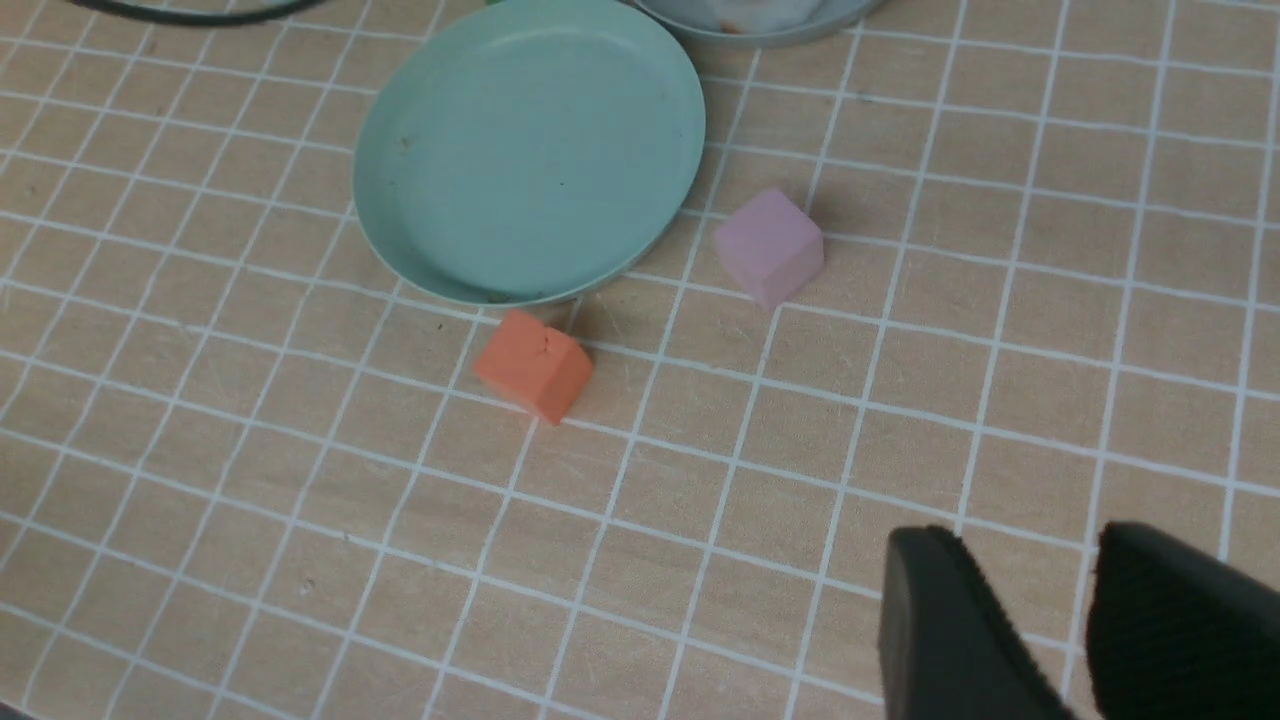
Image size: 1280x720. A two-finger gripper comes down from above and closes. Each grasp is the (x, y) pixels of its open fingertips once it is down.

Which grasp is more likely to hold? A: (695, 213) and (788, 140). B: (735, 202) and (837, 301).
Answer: B

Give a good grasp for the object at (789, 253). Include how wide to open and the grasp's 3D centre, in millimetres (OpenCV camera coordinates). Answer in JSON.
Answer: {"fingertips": [[690, 270], [855, 243]], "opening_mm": 77, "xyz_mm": [52, -56, 422]}

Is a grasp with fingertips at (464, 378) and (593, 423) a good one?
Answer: Yes

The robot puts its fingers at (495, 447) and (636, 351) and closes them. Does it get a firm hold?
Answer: Yes

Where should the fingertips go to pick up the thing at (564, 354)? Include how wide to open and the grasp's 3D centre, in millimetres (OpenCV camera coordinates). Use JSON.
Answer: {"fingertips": [[489, 440], [576, 308]], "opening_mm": 75, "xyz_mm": [-59, -2, 424]}

